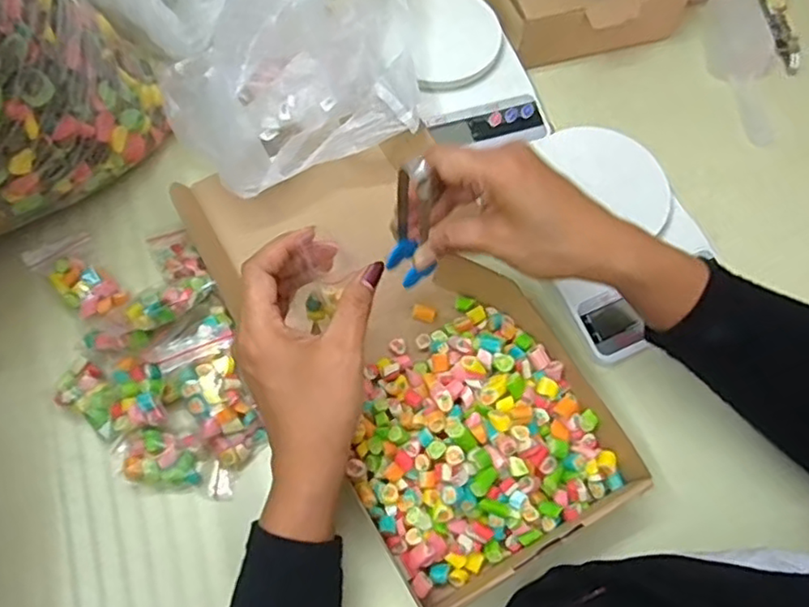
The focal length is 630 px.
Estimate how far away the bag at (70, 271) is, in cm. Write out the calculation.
Edge pixels: (49, 244), (105, 317)
True size ≈ 7.0 cm
Size in pixels = √((105 − 49)² + (317 − 244)²) = 92 px
Distance from the camera = focal length × true size ÷ size in pixels = 630 × 7.0 ÷ 92 = 47.9 cm
